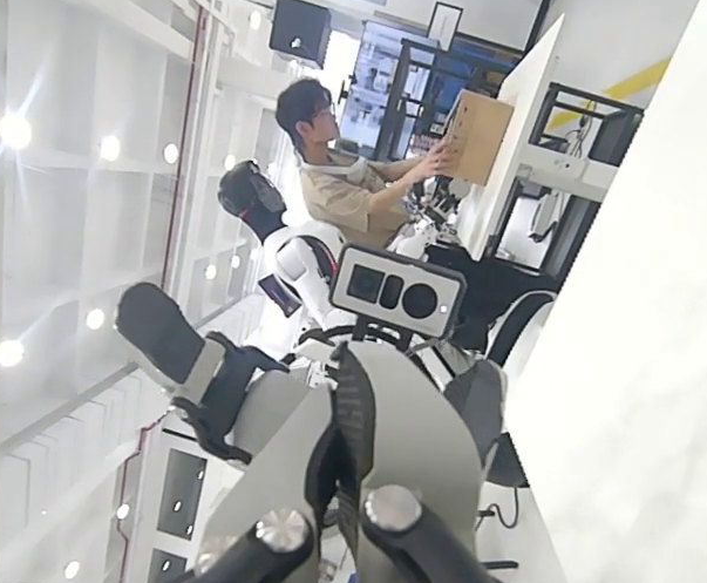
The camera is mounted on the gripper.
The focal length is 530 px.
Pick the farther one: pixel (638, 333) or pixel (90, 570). Pixel (90, 570)
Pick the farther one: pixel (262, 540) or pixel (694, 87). Pixel (694, 87)
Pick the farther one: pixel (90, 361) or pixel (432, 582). Pixel (90, 361)
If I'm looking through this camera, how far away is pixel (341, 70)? Approx. 4815 millimetres
